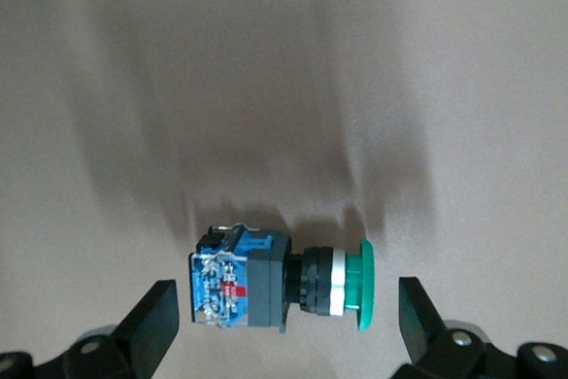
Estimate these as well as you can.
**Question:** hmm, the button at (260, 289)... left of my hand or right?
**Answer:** left

